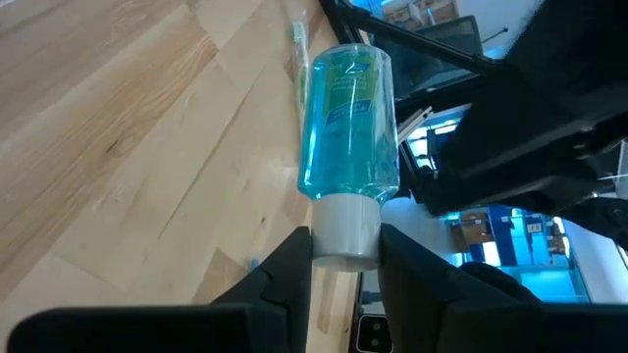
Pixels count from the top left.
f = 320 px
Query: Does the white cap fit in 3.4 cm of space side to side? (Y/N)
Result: Y.
